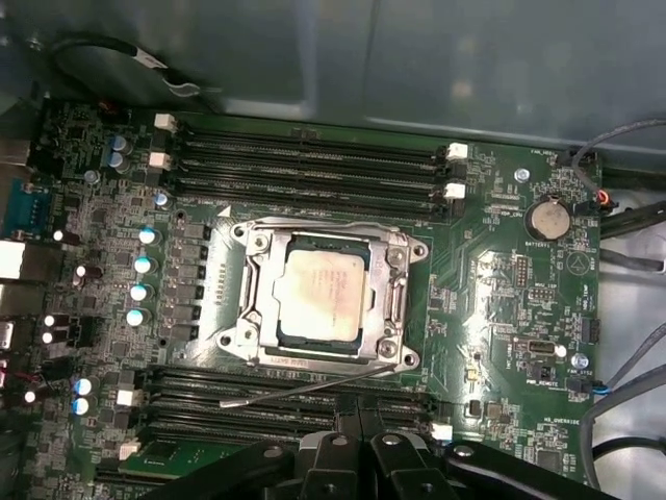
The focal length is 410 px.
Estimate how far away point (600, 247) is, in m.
0.233
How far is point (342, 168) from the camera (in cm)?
21.6
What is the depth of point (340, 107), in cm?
20.5
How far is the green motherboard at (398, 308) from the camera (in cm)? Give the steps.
True size ≈ 28.4 cm
Endpoints: (47, 300), (596, 313)
Size in the image = √((596 − 47)² + (313 − 300)²) = 549 px
Distance = focal length × true size ÷ size in the image = 410 × 28.4 ÷ 549 = 21.2 cm
